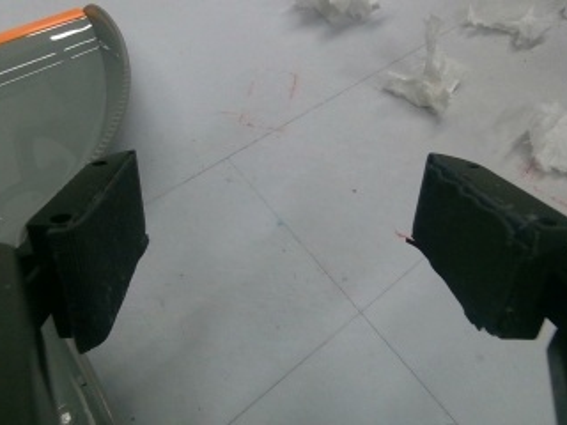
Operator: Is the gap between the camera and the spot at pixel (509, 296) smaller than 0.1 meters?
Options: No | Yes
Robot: Yes
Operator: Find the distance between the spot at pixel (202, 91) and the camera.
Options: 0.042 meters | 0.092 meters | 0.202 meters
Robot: 0.202 meters
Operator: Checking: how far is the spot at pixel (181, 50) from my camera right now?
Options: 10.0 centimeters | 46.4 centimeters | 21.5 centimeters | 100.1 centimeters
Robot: 21.5 centimeters
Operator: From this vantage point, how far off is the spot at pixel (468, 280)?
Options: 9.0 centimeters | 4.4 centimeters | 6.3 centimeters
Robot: 9.0 centimeters
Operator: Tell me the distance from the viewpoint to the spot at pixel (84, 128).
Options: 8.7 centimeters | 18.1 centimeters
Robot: 18.1 centimeters
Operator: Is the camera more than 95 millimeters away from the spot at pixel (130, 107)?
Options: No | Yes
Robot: Yes
